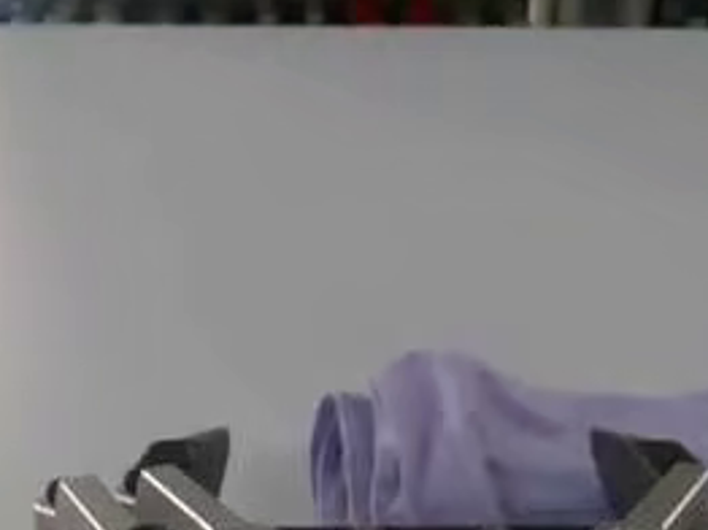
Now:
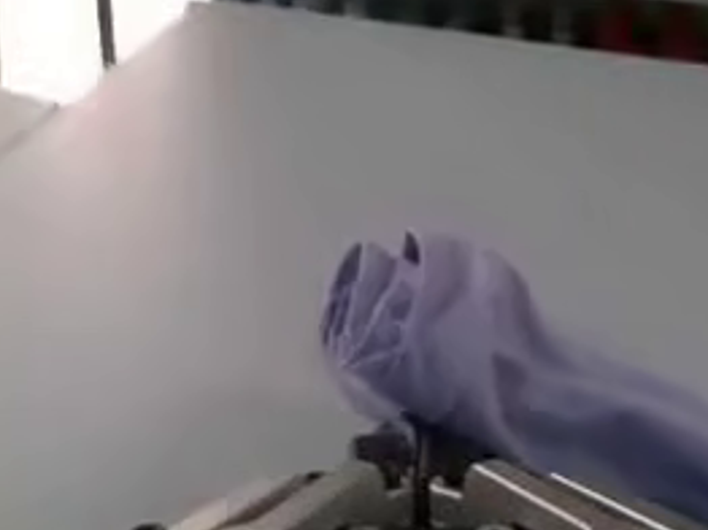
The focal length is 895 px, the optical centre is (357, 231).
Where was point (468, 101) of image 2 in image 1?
[172, 89]
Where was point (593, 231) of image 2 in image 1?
[278, 189]
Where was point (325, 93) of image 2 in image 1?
[30, 100]
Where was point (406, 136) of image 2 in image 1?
[108, 130]
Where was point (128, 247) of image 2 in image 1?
out of view
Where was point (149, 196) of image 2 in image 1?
out of view
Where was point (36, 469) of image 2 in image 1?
out of view
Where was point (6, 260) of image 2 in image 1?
out of view
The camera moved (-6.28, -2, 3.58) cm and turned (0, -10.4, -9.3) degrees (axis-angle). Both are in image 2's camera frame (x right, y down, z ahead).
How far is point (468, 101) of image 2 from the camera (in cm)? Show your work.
Same point in image 1: (172, 89)
Lens distortion: small
With the camera's turn undone = (172, 89) rotated by (0, 10.4, 9.3) degrees = (361, 77)
Parallax in x = 361 - 468 = -107 px
Pixels from centre = 361 - 357 = 4 px
Depth = (focal length × move right - pixels from centre × move ahead) / parallax = (895 × (-6.28) - 4 × 3.58) / (-107) = (-5620.6 - 14.32) / (-107) = -5634.92 / (-107) = 52.7 cm
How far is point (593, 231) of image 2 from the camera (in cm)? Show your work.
Same point in image 1: (278, 189)
Lens distortion: small
With the camera's turn undone = (278, 189) rotated by (0, 10.4, 9.3) degrees = (448, 190)
Parallax in x = 448 - 593 = -145 px
Pixels from centre = 448 - 357 = 91 px
Depth = (focal length × move right - pixels from centre × move ahead) / parallax = (895 × (-6.28) - 91 × 3.58) / (-145) = (-5620.6 - 325.78) / (-145) = -5946.38 / (-145) = 41.0 cm
